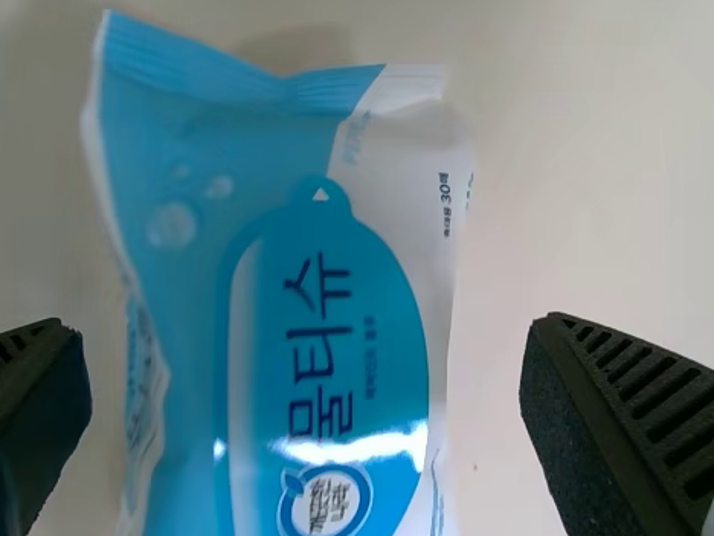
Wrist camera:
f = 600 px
Along the viewing direction, how far away is the surface at <72, 188> in cm? -> 13.6 centimetres
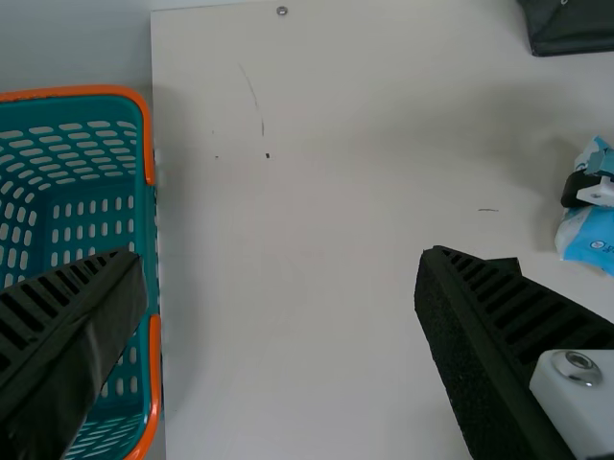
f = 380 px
Along the viewing direction, how far away is the surface at <400, 14> in cm? -> 49.2 centimetres
